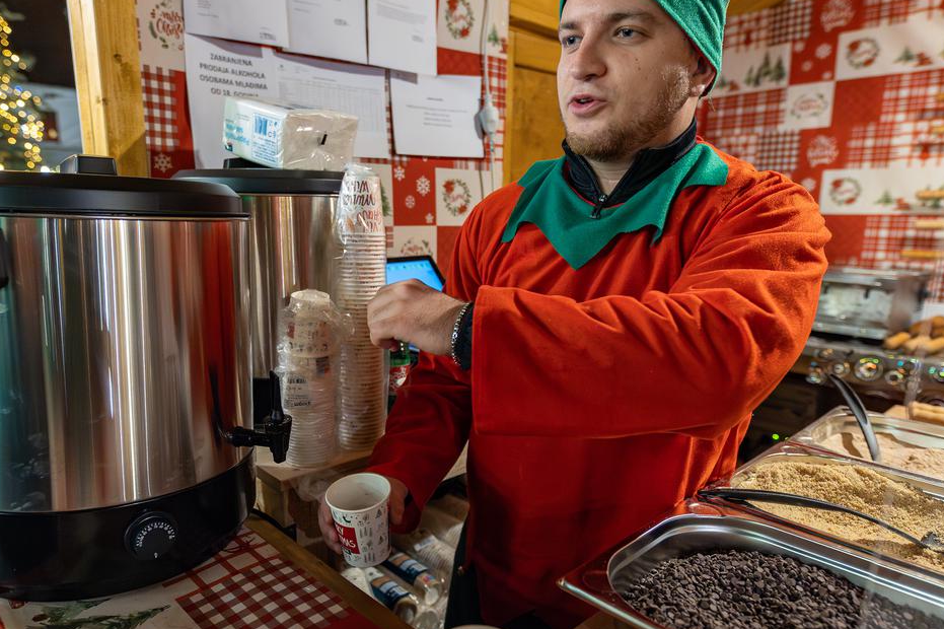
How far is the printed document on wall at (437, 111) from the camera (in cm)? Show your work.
Edges: (390, 106), (480, 106)
Real span ≈ 30.7 cm
Span in pixels = 480 - 390 = 90 px
Focal length ≈ 610 px
Depth = focal length × real span / span in pixels = 610 × 30.7 / 90 = 208.1 cm
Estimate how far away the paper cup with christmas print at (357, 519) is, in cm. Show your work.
Edges: (357, 472), (357, 567)
Real span ≈ 13.2 cm
Span in pixels = 567 - 472 = 95 px
Depth = focal length × real span / span in pixels = 610 × 13.2 / 95 = 84.8 cm
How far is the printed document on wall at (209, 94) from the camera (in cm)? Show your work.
Edges: (218, 39), (218, 167)
Real span ≈ 32.2 cm
Span in pixels = 167 - 39 = 128 px
Depth = focal length × real span / span in pixels = 610 × 32.2 / 128 = 153.5 cm
